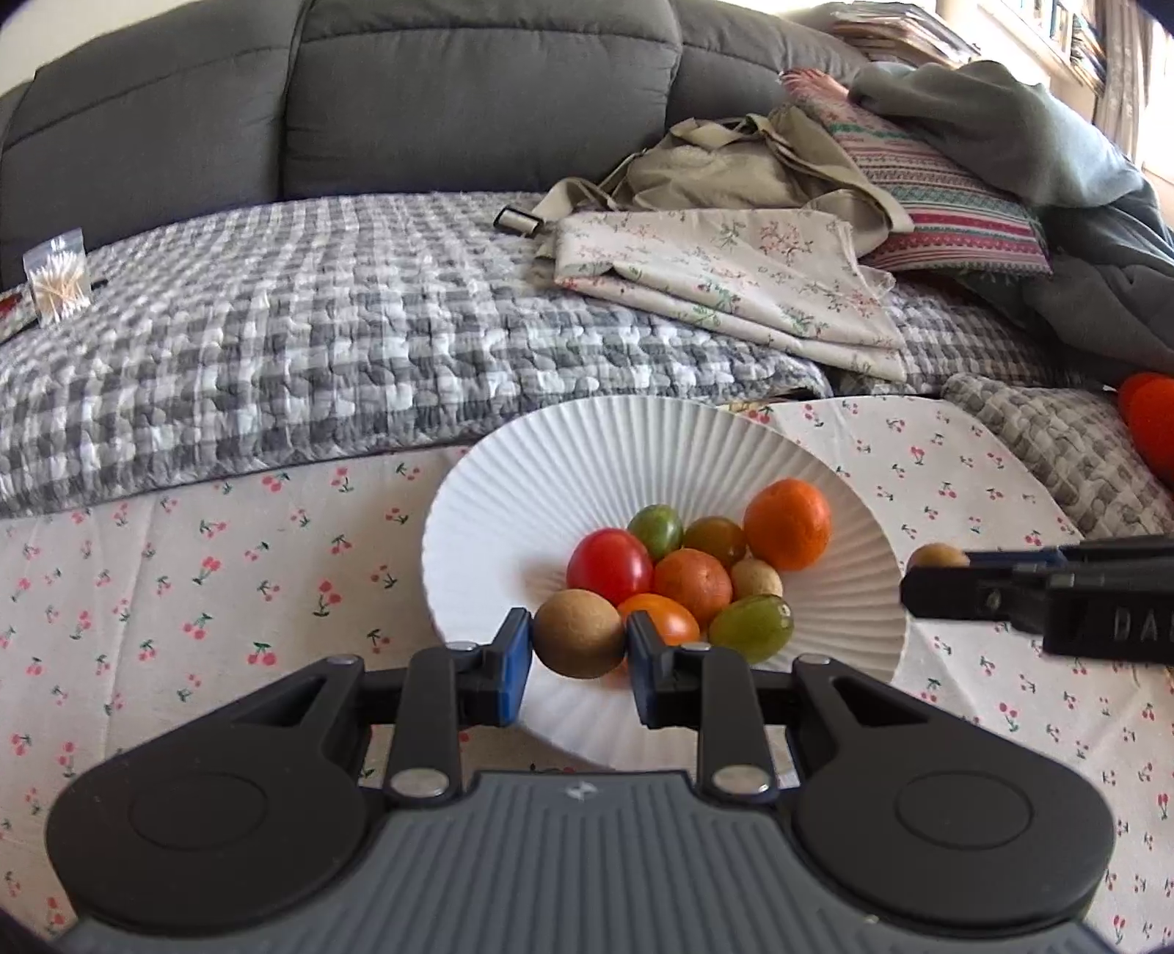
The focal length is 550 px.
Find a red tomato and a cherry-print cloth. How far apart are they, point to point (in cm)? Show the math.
Red tomato: pixel (609, 564), depth ≈ 22.0 cm
Cherry-print cloth: pixel (148, 610), depth ≈ 21.1 cm
Offset across the image ≈ 23.5 cm
Depth offset = 22.0 − 21.1 = 0.9 cm
Straight-line distance = √(offset across the image² + depth offset²) = √(23.5² + 0.9²) = 23.5 cm
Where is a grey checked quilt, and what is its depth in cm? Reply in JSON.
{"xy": [271, 336], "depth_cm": 29.9}
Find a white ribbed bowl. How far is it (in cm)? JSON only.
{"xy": [564, 472], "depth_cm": 27.6}
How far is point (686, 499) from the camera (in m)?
0.285
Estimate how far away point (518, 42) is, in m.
0.585
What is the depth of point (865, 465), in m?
0.342
